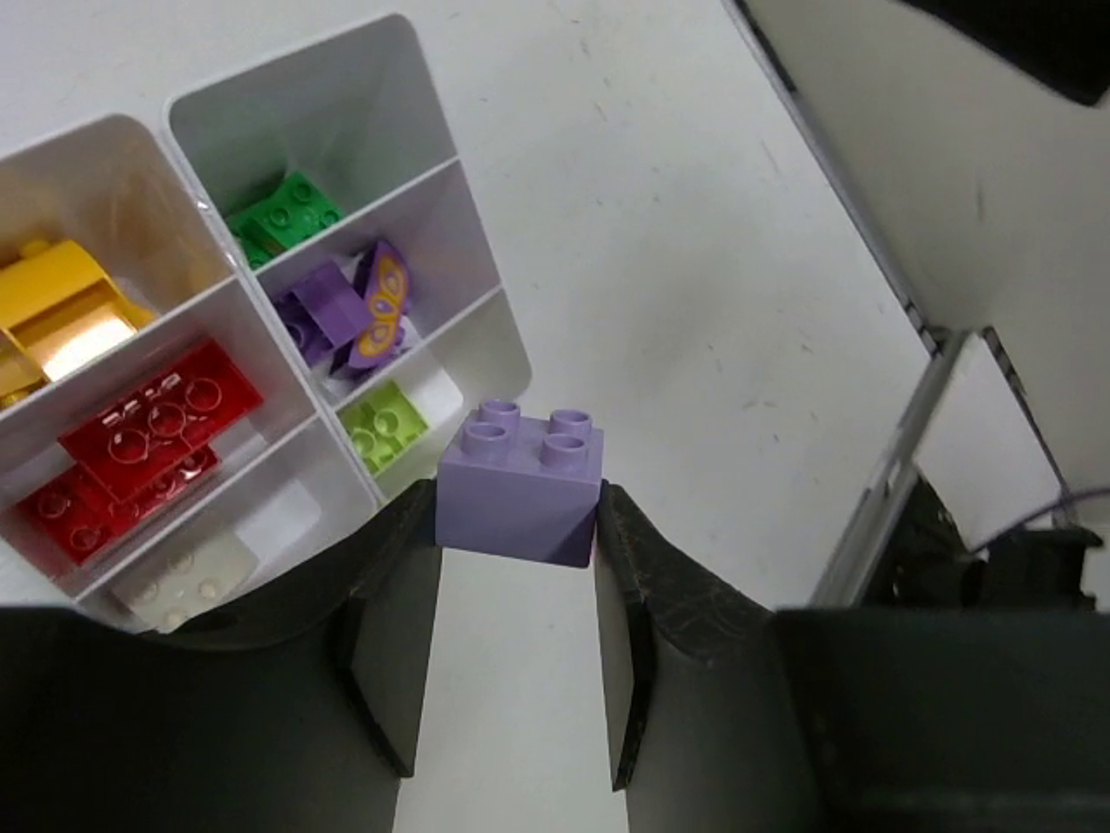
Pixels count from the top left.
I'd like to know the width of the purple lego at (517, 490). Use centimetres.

Approximately 3.1 centimetres.

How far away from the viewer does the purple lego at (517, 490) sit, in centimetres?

Approximately 13.2 centimetres.

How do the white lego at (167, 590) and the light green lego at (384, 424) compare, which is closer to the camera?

The white lego.

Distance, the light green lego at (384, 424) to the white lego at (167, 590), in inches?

Approximately 4.5 inches.

